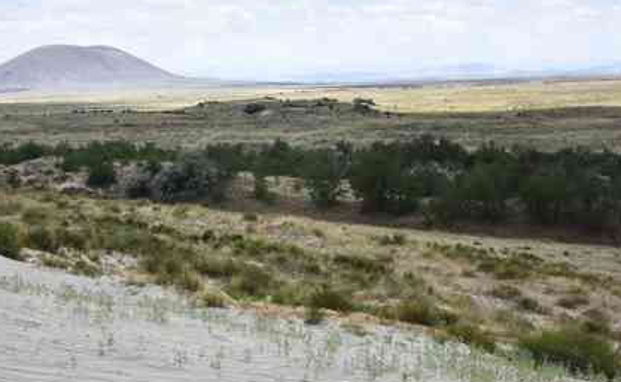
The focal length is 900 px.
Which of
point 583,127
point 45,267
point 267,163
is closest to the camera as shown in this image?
point 45,267

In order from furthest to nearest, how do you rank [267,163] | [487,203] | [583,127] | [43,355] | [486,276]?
[583,127], [267,163], [487,203], [486,276], [43,355]

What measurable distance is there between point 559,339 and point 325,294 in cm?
375

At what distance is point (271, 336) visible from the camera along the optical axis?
10.4 m

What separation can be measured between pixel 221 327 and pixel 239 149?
2779 centimetres

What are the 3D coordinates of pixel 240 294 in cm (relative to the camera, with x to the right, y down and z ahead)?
(-110, 162, 1410)

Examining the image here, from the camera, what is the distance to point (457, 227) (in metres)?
25.3

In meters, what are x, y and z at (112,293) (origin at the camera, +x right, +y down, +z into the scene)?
(-2.78, 1.44, 12.52)

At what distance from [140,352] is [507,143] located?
41238 mm

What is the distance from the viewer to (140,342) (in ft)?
29.5

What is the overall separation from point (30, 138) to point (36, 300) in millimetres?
48893

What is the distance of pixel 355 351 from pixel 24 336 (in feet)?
12.1

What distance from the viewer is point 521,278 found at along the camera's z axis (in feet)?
59.9

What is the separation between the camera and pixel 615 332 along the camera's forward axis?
1488cm

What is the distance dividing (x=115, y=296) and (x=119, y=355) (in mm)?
3943

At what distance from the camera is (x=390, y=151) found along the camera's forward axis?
34675 millimetres

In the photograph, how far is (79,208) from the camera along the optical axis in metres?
24.3

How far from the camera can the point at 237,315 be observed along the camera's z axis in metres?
11.9

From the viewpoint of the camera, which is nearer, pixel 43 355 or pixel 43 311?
pixel 43 355

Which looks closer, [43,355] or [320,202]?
[43,355]

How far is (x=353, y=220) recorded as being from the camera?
26584mm

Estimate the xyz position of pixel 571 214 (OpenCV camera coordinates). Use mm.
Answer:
(7076, 628, 25198)

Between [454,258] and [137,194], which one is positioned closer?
[454,258]
